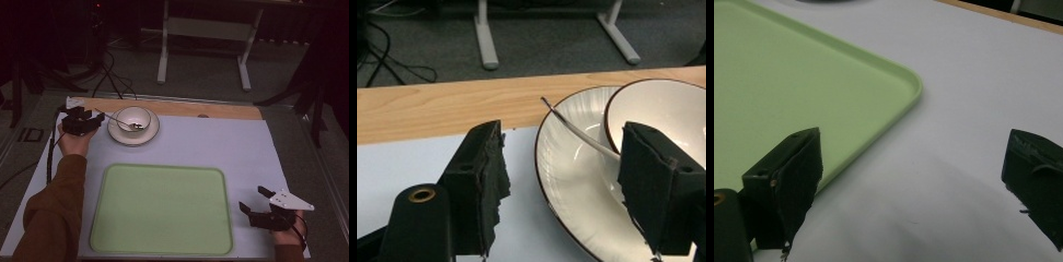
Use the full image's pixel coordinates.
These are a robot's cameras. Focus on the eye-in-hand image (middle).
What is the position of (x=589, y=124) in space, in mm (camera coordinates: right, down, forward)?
(51, -6, 259)

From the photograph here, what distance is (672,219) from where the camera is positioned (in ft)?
0.250

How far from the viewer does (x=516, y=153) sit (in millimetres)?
247

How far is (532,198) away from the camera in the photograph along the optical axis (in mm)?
220

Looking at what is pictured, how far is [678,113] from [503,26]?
1536mm

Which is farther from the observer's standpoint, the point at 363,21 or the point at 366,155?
the point at 363,21

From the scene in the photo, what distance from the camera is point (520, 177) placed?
0.761 feet

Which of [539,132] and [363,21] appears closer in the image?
[539,132]

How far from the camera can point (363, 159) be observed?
226 mm

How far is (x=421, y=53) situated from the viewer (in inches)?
54.29

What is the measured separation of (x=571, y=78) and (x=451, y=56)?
1145 mm

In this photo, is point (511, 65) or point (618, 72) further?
point (511, 65)

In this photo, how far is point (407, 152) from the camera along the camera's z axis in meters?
0.235

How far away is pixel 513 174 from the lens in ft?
0.762

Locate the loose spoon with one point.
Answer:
(580, 132)

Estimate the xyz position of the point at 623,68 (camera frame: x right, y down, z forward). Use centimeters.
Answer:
(46.3, -31.3, 147.6)

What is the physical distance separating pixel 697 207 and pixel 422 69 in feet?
4.473
